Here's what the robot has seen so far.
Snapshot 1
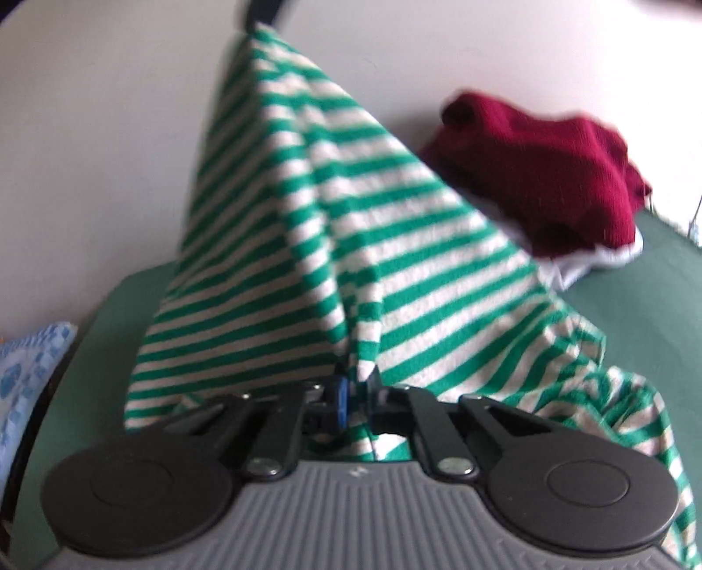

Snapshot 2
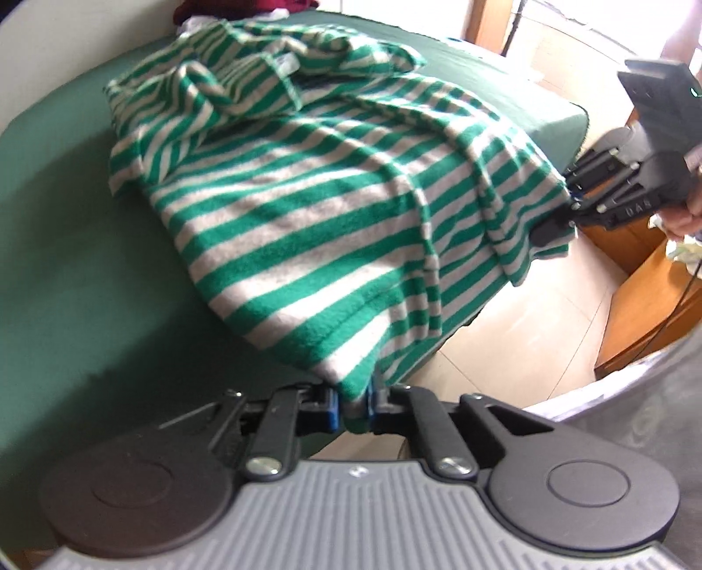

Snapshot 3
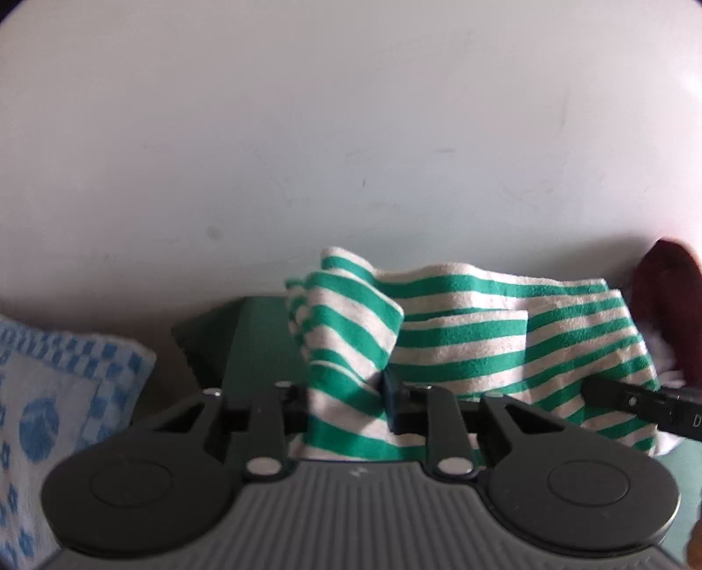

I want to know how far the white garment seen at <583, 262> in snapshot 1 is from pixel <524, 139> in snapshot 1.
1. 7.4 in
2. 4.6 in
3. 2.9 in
2
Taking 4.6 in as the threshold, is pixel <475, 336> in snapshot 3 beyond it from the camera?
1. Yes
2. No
1
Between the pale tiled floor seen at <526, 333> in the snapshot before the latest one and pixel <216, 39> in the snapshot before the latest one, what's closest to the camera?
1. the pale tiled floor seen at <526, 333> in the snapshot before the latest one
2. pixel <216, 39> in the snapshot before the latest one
2
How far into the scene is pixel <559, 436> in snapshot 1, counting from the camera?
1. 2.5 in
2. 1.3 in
1
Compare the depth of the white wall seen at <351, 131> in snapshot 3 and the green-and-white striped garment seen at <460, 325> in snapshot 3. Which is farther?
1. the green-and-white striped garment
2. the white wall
2
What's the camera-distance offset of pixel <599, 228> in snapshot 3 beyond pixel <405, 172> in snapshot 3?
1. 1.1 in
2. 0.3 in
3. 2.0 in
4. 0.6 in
3
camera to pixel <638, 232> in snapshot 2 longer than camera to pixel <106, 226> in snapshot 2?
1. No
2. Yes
2
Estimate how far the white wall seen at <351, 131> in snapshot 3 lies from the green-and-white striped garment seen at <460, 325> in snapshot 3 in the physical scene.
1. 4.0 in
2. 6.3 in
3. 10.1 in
2
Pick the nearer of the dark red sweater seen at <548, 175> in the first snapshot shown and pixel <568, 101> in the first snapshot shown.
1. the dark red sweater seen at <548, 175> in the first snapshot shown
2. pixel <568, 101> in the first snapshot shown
1
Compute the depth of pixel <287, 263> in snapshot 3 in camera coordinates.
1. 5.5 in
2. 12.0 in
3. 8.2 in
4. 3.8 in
2
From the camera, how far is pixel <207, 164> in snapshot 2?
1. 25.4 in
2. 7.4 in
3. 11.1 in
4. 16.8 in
2
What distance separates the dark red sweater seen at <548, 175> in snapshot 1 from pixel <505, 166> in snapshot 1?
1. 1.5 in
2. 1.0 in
1
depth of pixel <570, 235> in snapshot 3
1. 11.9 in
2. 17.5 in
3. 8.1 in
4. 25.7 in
1
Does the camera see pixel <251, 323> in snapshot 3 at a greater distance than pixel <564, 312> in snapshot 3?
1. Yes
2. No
1
